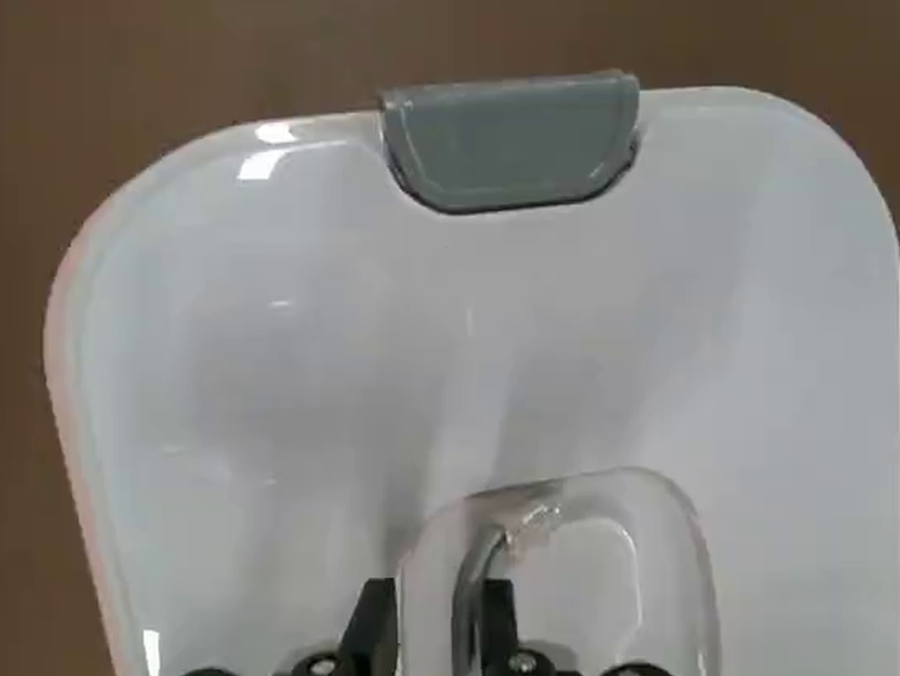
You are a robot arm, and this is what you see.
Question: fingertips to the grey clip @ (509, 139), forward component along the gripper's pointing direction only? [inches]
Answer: About 0.5 in, forward only.

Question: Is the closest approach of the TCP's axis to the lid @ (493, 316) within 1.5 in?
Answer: No

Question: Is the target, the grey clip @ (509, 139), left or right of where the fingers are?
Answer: Right.

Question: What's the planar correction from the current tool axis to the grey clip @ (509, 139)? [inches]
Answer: Move the gripper 0.6 in right and 4.5 in up.

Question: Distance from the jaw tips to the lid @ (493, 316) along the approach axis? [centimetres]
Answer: 1.5 cm ahead.

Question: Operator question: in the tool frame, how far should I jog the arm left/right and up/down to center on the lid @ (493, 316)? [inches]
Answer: Aligning the claw with the lid @ (493, 316) in the tool frame takes 0.5 in right and 2.8 in up.

